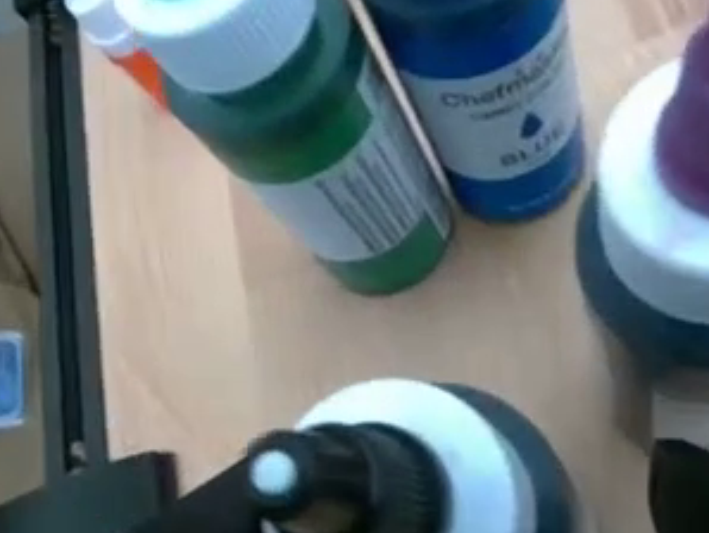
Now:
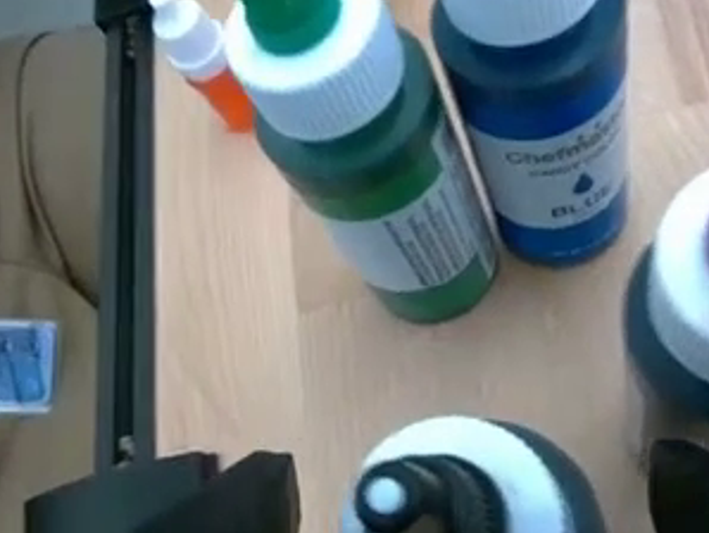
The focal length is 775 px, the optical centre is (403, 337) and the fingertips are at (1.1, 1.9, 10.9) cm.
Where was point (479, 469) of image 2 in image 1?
[413, 437]
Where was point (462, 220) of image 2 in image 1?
[405, 176]
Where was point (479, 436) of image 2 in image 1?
[416, 399]
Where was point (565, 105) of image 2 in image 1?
[498, 33]
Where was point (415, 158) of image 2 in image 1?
[339, 105]
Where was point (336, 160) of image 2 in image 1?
[252, 114]
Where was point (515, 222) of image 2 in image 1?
[463, 175]
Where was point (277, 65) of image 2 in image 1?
[170, 7]
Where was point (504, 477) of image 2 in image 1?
[445, 444]
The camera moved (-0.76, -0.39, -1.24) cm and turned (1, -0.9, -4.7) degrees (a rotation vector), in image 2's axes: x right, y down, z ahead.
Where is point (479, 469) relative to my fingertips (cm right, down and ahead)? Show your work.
Same point in image 1: (413, 437)
Lens distortion: small
Without the rotation = (413, 437) rotated by (-1, 0.9, 4.7) degrees = (416, 452)
Disparity in x = 416 - 479 = -63 px
Pixels from centre = 416 - 403 = 13 px
Depth = (focal length × move right - pixels from centre × move ahead) / disparity = (775 × (-0.76) - 13 × (-1.24)) / (-63) = (-589 - (-16.12)) / (-63) = -572.88 / (-63) = 9.1 cm
Right of the camera = (x - centre x) × depth / focal length = (479 - 403) × 9.1 / 775 = 0.9 cm
Down from the camera = (y - centre y) × depth / focal length = (469 - 337) × 9.1 / 775 = 1.5 cm
Offset = (right, down, depth) - fingertips = (0.9, 1.5, 9.1) - (1.1, 1.9, 10.9) = (-0.2, -0.4, -1.8) cm
Between the fingers? yes
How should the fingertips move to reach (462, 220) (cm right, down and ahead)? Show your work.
Same point in image 1: (405, 176)
Lens distortion: small
Without the rotation = (405, 176) rotated by (-1, 0.9, 4.7) degrees = (430, 191)
Disparity in x = 430 - 462 = -32 px
Pixels from centre = 430 - 403 = 27 px
Depth = (focal length × move right - pixels from centre × move ahead) / disparity = (775 × (-0.76) - 27 × (-1.24)) / (-32) = (-589 - (-33.48)) / (-32) = -555.52 / (-32) = 17.4 cm
Right of the camera = (x - centre x) × depth / focal length = (462 - 403) × 17.4 / 775 = 1.3 cm
Down from the camera = (y - centre y) × depth / focal length = (220 - 337) × 17.4 / 775 = -2.6 cm
Offset = (right, down, depth) - fingertips = (1.3, -2.6, 17.4) - (1.1, 1.9, 10.9) = (0.2, -4.5, 6.5) cm
Between the fingers? no
